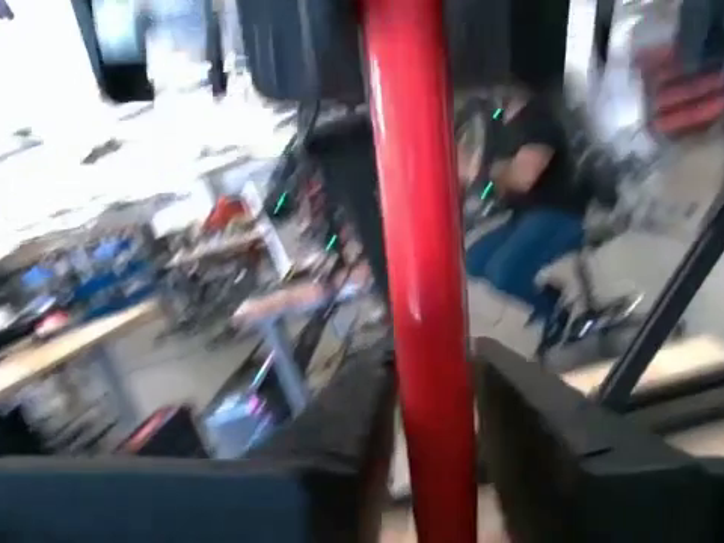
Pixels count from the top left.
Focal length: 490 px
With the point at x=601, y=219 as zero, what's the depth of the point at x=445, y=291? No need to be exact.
approximately -2.1 m
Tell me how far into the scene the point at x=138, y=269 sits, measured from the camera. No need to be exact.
approximately 4.6 m
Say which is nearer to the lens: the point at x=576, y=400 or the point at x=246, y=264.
the point at x=576, y=400
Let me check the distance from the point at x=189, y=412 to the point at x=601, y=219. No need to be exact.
approximately 2.2 m
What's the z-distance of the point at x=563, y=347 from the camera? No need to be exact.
approximately 2.3 m
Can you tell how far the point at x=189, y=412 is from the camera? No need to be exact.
approximately 2.4 m
